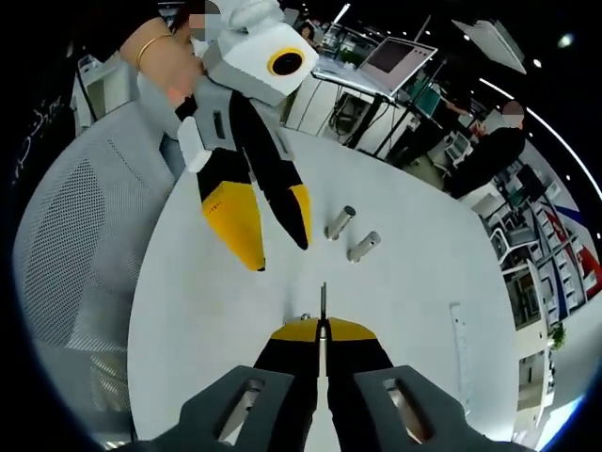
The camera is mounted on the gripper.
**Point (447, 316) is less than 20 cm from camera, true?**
no

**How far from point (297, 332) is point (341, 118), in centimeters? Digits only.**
290.2

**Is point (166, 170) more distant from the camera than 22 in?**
no

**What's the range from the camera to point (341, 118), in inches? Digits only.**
96.7

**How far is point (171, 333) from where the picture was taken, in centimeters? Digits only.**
16.2

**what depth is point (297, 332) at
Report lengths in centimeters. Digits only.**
8.9

